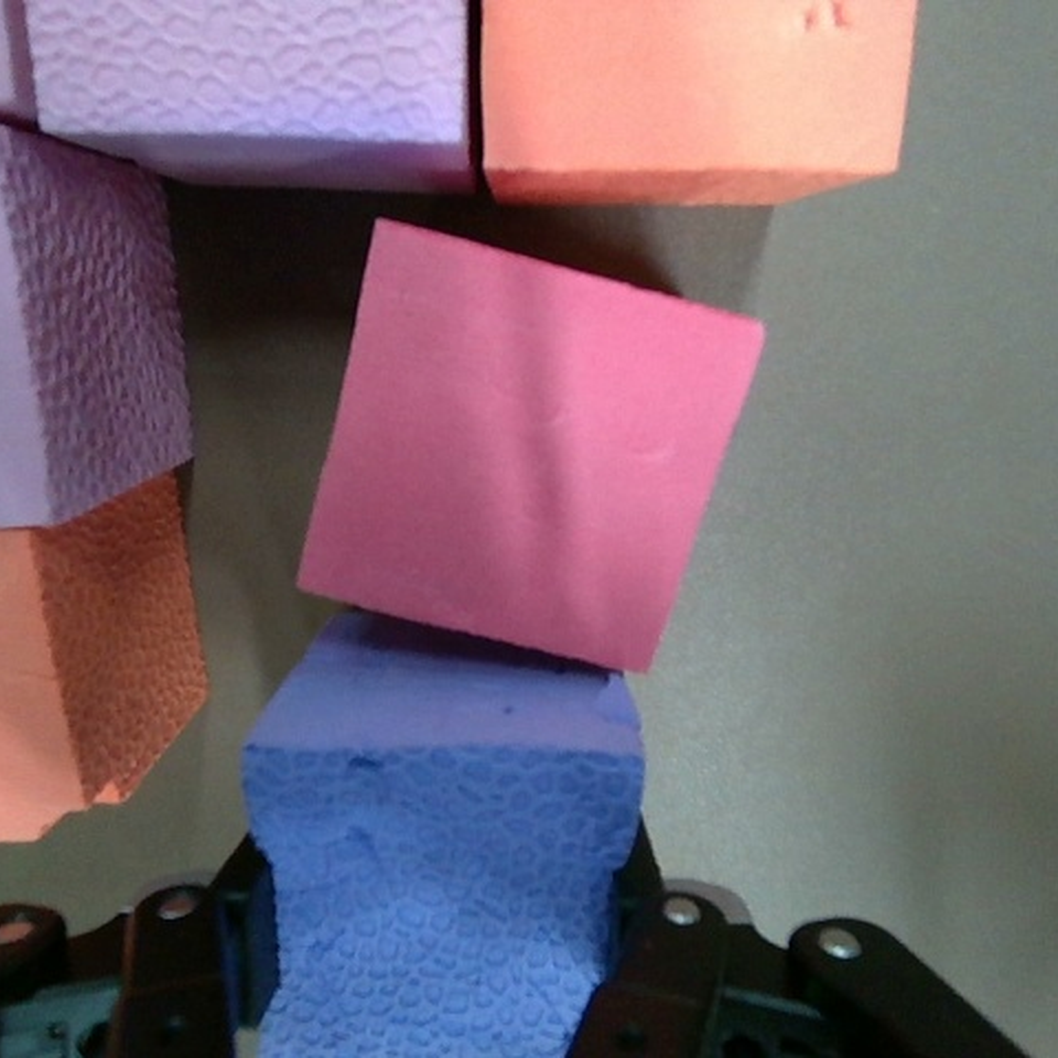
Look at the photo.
Q1. If the purple block at (89, 331) and the red block at (534, 474) were both pushed rightward across the camera's view, which of the purple block at (89, 331) or the red block at (534, 474) would be in the lead?
A1. the red block

Q2. If the robot shifts sideways to the camera's left, does it go toward or away from the purple block at (89, 331)?
A2. toward

